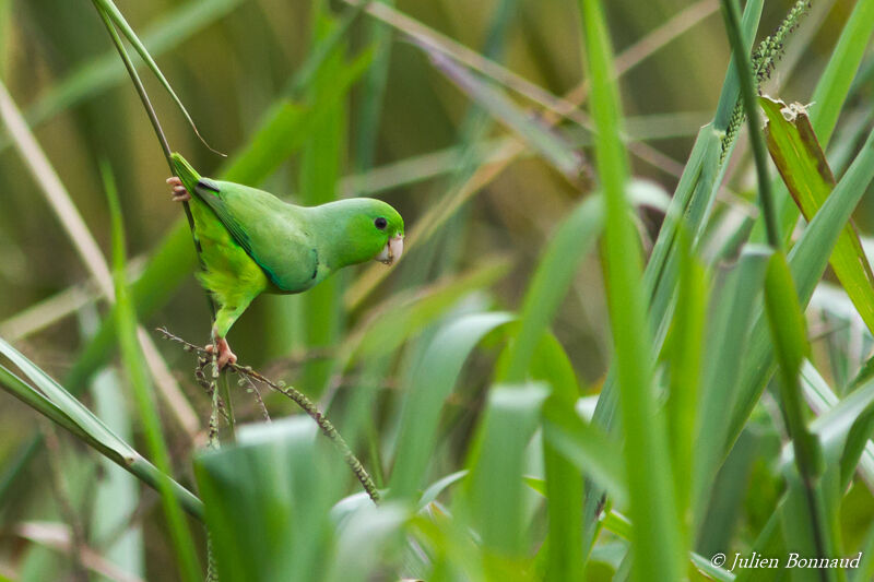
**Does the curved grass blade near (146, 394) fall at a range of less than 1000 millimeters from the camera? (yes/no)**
Yes

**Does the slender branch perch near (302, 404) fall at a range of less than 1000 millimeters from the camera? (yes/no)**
Yes

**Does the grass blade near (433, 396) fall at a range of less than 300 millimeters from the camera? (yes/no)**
No

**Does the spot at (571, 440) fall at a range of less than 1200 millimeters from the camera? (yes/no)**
Yes

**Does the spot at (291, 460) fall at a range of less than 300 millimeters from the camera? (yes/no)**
No

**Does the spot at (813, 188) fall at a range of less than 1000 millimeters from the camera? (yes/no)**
Yes

